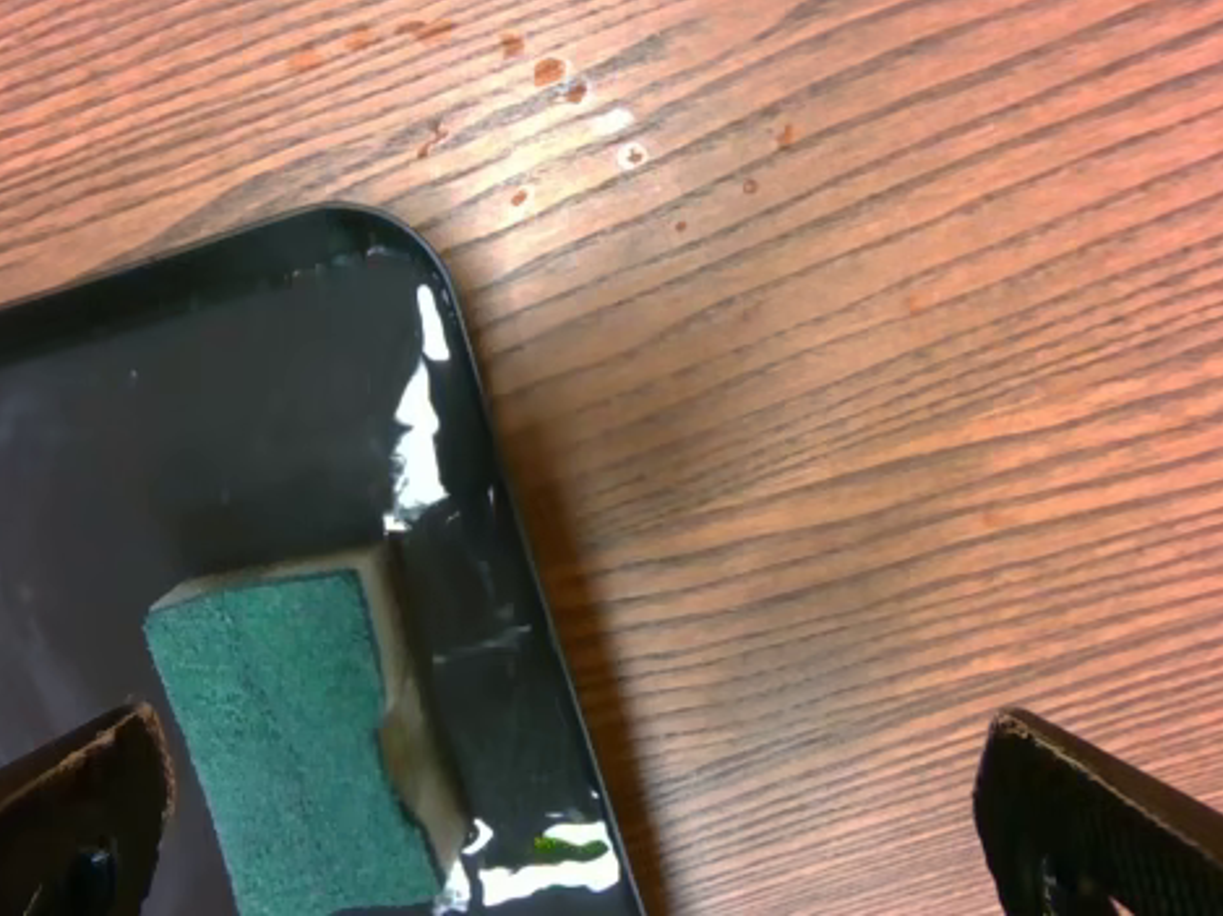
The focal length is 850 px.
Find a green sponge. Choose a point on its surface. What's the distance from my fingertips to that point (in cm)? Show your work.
Where the fingertips would meet: pixel (566, 753), depth ≈ 9.5 cm
Green sponge: pixel (259, 638), depth ≈ 20.3 cm
Forward = object depth - fingertip depth = 20.3 - 9.5 = 10.8 cm
Right of the fingertips ≈ -7.4 cm
Down from the fingertips ≈ 1.2 cm
Total distance = sqrt(forward^2 + right^2 + down^2) = sqrt(10.8^2 + (-7.4)^2 + 1.2^2) = 13.1 cm
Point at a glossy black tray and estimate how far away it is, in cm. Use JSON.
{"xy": [207, 416], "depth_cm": 22.2}
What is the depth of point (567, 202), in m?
0.215
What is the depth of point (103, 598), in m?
0.232
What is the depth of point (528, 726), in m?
0.237
